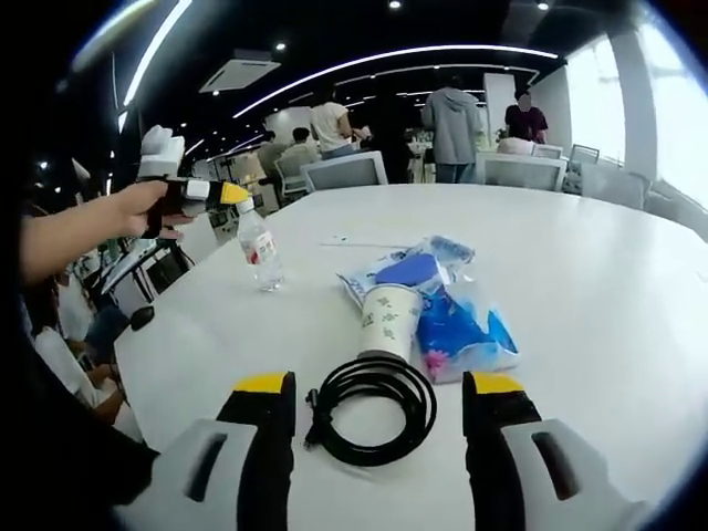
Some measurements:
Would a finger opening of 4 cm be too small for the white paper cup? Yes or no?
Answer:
yes
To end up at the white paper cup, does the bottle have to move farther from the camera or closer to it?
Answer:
closer
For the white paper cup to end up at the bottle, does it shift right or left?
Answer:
left
